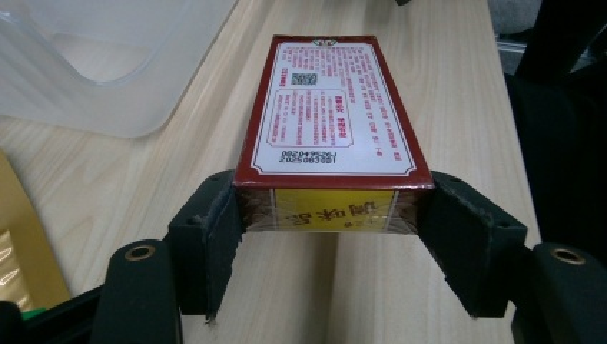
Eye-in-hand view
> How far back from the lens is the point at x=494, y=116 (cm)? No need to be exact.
Approximately 21 centimetres.
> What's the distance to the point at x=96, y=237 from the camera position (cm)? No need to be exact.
Somewhere near 16 centimetres.
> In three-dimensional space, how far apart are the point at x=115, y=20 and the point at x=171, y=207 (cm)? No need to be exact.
I'd say 16 centimetres.
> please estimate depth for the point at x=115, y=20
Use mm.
The point at x=115, y=20 sits about 230 millimetres away.
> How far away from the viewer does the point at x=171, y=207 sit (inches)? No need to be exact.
The camera is 7 inches from the point at x=171, y=207.
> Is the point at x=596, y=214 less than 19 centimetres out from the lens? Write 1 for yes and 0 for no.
0
